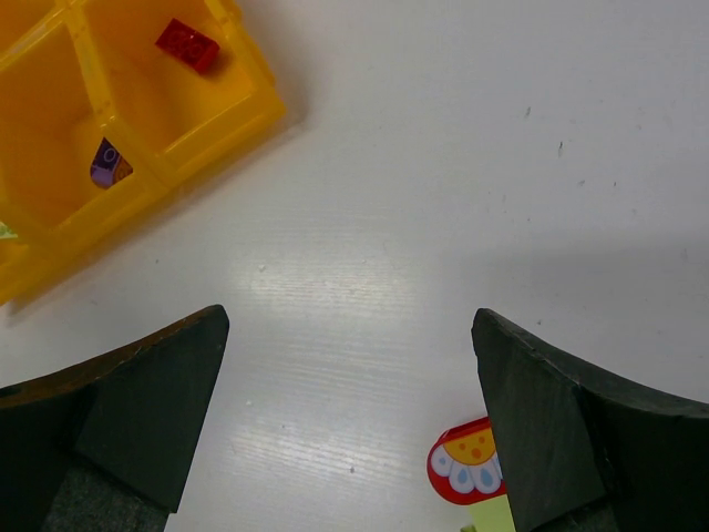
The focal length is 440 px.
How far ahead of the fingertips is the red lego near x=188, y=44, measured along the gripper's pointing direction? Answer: ~12.8 in
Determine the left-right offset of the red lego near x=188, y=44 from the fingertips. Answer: 6.2 in left
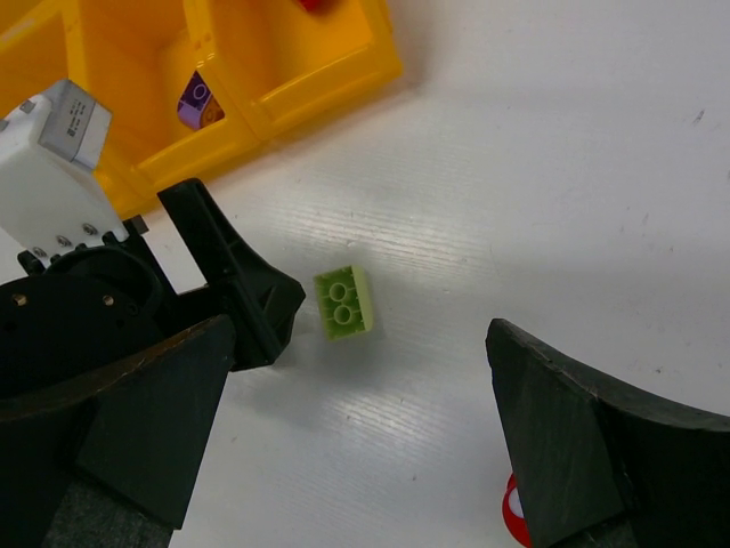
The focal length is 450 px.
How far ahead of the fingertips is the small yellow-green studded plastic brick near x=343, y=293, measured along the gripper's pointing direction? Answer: ~4.2 in
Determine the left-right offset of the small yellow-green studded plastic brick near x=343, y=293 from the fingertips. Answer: 0.7 in left
